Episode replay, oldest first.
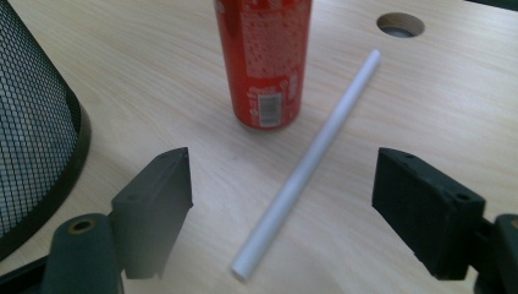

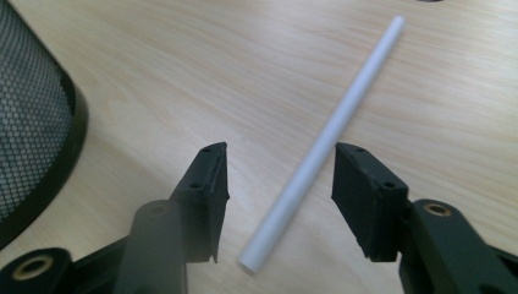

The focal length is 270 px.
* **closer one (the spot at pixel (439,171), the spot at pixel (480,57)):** The spot at pixel (439,171)
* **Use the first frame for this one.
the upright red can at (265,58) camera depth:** 16.4 centimeters
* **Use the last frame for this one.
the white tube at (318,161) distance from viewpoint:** 16.8 centimeters
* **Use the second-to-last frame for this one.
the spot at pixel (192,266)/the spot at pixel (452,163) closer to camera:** The spot at pixel (192,266)
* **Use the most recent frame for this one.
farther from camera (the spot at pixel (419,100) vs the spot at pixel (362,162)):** The spot at pixel (419,100)
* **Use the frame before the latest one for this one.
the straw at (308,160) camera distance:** 19.4 centimeters
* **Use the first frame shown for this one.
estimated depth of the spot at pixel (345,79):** 24.5 centimeters
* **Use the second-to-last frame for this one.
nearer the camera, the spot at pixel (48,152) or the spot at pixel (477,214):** The spot at pixel (477,214)
